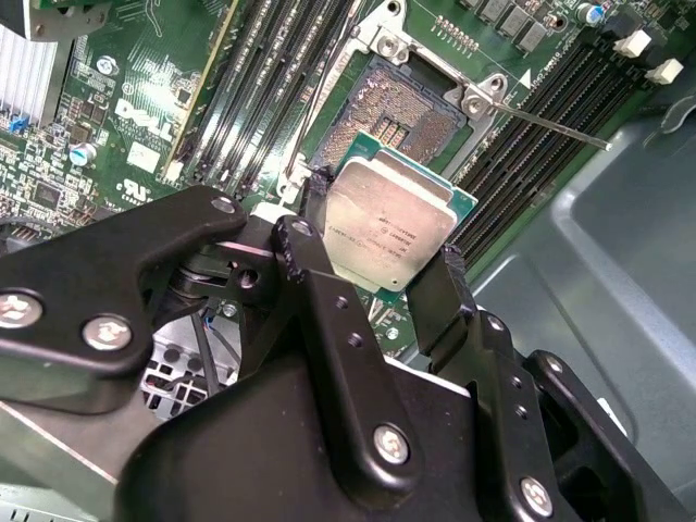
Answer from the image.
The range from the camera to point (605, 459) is 9.1 cm.
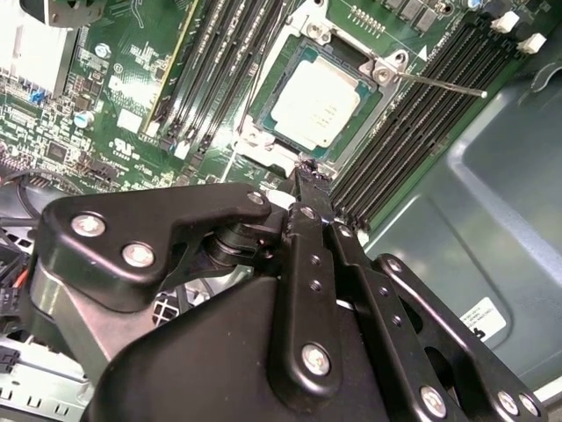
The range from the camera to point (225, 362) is 6.1 cm.
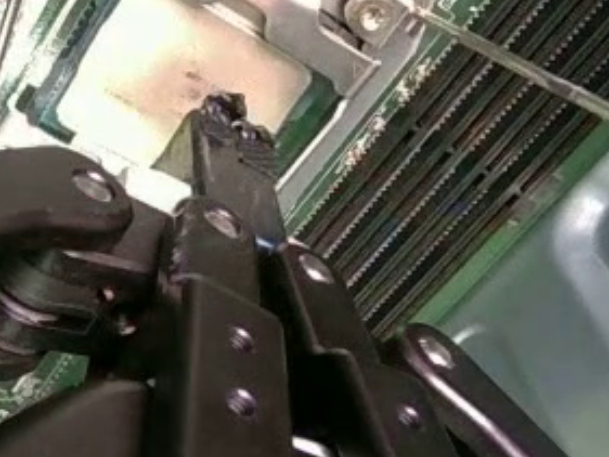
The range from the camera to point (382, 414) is 9.6 cm.
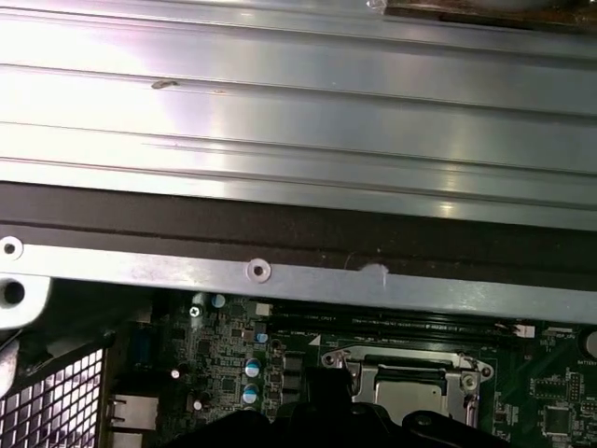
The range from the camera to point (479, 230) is 7.3 cm.
